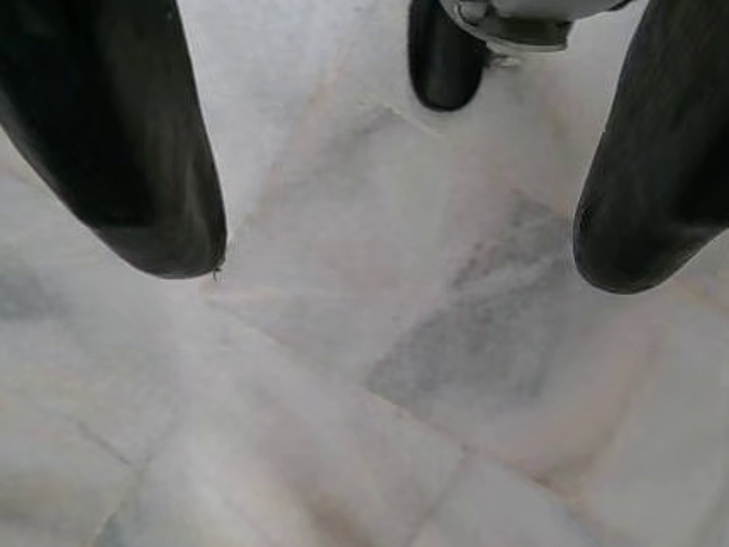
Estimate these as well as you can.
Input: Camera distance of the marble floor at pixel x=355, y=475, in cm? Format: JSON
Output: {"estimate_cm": 68.6}
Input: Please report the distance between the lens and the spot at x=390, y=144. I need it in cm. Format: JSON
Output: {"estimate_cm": 65.0}
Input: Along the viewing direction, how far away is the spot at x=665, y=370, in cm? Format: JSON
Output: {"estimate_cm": 67.8}
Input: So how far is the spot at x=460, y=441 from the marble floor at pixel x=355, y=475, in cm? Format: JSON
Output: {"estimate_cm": 11.5}
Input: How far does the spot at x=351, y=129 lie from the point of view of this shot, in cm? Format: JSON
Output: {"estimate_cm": 64.8}
